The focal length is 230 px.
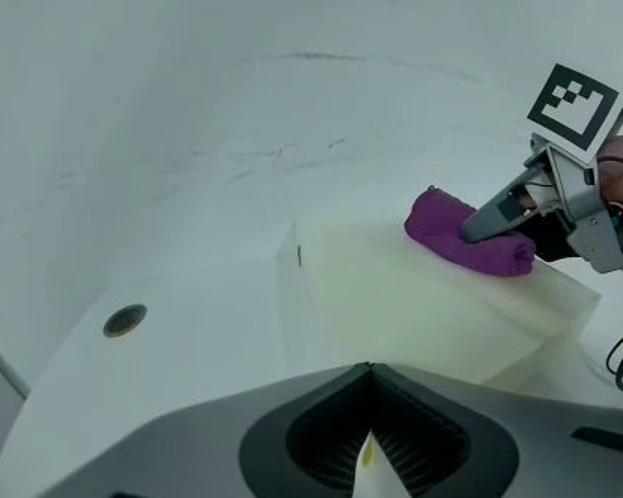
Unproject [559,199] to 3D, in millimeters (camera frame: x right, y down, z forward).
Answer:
(183, -42, 106)

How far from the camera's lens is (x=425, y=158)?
0.360 meters

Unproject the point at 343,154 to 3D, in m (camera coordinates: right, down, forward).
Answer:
(0.047, -0.152, 0.347)

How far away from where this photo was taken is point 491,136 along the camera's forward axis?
13.76 inches

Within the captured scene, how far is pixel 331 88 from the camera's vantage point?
1.002 feet

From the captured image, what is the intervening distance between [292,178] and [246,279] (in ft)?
0.551

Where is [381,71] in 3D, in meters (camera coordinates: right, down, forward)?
(0.095, -0.285, 0.298)

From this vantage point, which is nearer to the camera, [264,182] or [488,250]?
[488,250]

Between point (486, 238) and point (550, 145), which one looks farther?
point (486, 238)

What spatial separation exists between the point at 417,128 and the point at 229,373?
0.441 m

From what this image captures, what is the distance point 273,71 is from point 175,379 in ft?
1.295

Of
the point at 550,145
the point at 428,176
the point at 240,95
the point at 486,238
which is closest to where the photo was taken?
the point at 550,145

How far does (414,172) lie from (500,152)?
23.2 centimetres

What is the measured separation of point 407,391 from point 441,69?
0.473 metres

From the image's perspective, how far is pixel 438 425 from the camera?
5.5cm

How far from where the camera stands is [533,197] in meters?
0.125

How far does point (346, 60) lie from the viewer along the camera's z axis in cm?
29.0

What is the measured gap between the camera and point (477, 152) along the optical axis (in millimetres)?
362

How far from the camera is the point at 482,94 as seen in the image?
314 millimetres

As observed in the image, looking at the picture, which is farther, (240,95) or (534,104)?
(240,95)

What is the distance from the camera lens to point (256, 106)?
0.307 metres

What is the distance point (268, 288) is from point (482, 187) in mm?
471

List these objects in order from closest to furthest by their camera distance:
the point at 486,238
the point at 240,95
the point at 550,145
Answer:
1. the point at 550,145
2. the point at 486,238
3. the point at 240,95
